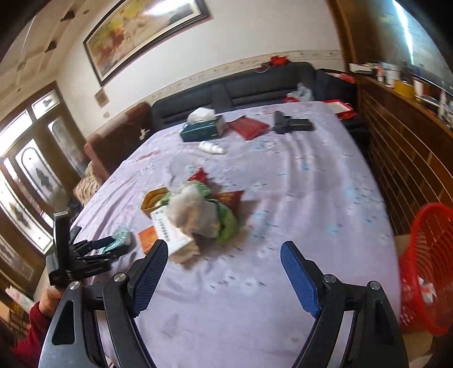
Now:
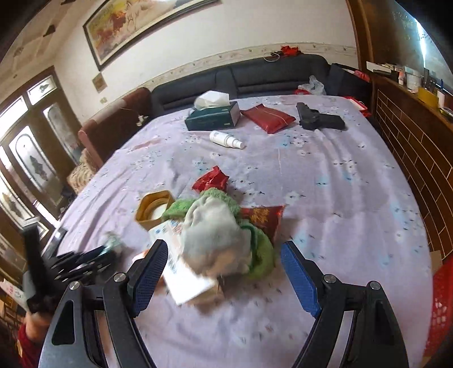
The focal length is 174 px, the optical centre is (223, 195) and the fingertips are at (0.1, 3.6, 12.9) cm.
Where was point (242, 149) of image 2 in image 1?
[224, 154]
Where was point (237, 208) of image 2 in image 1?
[209, 192]
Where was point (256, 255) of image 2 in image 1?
[222, 223]
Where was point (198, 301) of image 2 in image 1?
[182, 260]
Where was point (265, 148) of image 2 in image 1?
[241, 152]
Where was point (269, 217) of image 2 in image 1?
[233, 197]
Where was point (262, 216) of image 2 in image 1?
[228, 197]
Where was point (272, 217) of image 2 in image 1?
[235, 197]
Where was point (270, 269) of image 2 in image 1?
[234, 234]
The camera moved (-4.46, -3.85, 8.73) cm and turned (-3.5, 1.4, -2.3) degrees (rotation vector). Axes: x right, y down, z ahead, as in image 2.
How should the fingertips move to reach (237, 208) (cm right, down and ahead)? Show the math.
In image 1: (209, 192)
Lens distortion: small
Corrected for the turn = (209, 192) rotated by (3.5, -1.4, 2.3) degrees = (205, 181)
Shift in x = 205 - 237 = -32 px
Pixels from centre = 205 - 223 = -18 px
Depth = (focal length × move right - pixels from centre × move ahead) / shift = (174 × (-4.46) - (-18) × 8.73) / (-32) = (-776.04 - (-157.14)) / (-32) = -618.9 / (-32) = 19.3 cm
Right of the camera = (x - centre x) × depth / focal length = (237 - 223) × 19.3 / 174 = 1.6 cm
Down from the camera = (y - centre y) × depth / focal length = (208 - 195) × 19.3 / 174 = 1.4 cm
Offset = (right, down, depth) - fingertips = (1.6, 1.4, 19.3) - (0.1, 3.6, 12.9) = (1.5, -2.2, 6.4) cm
If I closed now, would that point be between the fingertips? no
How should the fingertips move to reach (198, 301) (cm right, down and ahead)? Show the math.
In image 1: (182, 260)
Lens distortion: too large to triangulate
Estimated depth ≈ 15.5 cm
Right of the camera ≈ -2.5 cm
Down from the camera ≈ 11.0 cm
Offset = (right, down, depth) - fingertips = (-2.5, 11.0, 15.5) - (0.1, 3.6, 12.9) = (-2.6, 7.4, 2.6) cm
If I closed now, would that point be between the fingertips? no
